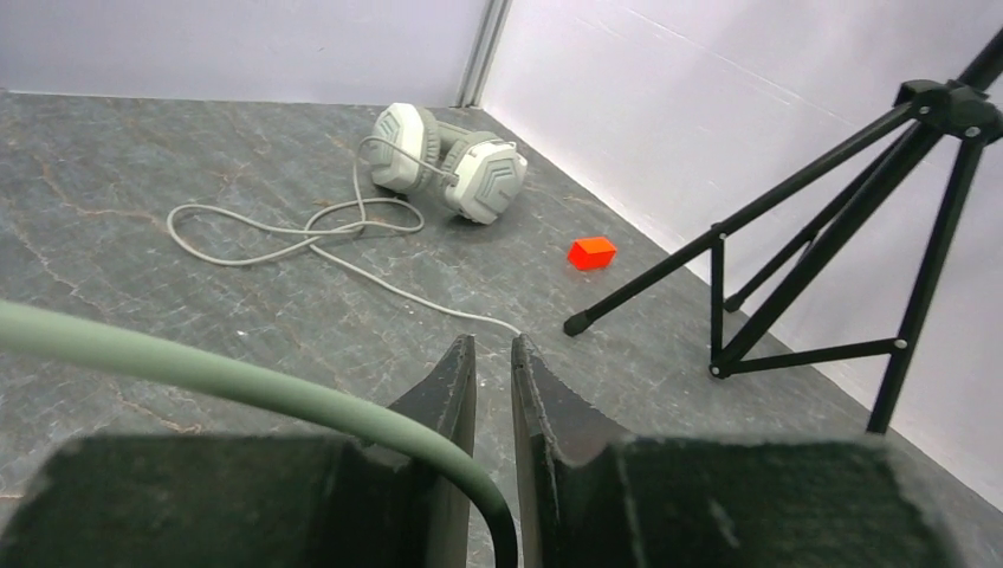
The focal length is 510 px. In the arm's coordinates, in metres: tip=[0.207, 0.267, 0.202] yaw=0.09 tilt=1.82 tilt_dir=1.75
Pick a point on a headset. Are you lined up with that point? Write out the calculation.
Headset: at (478, 182)
Where the gripper would land if lowered vertically: below the picture
Error right in the picture ≈ 0.019 m
Error up in the picture ≈ 0.363 m
Picture right, in the arm's axes = (cos(yaw), sin(yaw)) = (cos(0.09), sin(0.09)) = (0.996, 0.090)
Picture up, in the arm's axes = (-sin(yaw), cos(yaw)) = (-0.090, 0.996)
Move = error right × picture right + error up × picture up = 0.019 × (0.996, 0.090) + 0.363 × (-0.090, 0.996) = (-0.014, 0.363) m
New position = tip + move = (0.207, 0.267) + (-0.014, 0.363) = (0.193, 0.630) m
Length of the move = √((-0.014)² + 0.363²) = 0.363 m
Lined up (within 0.02 m)? 0.363 ≥ 0.02, so no
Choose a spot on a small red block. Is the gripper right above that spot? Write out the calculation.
Small red block: at (594, 251)
Where the gripper would land if lowered vertically: below the picture
Error right in the picture ≈ 0.170 m
Error up in the picture ≈ 0.381 m
Picture right, in the arm's axes = (cos(yaw), sin(yaw)) = (cos(0.09), sin(0.09)) = (0.996, 0.090)
Picture up, in the arm's axes = (-sin(yaw), cos(yaw)) = (-0.090, 0.996)
Move = error right × picture right + error up × picture up = 0.170 × (0.996, 0.090) + 0.381 × (-0.090, 0.996) = (0.135, 0.395) m
New position = tip + move = (0.207, 0.267) + (0.135, 0.395) = (0.342, 0.662) m
Length of the move = √(0.135² + 0.395²) = 0.417 m
Lined up (within 0.02 m)? 0.417 ≥ 0.02, so no
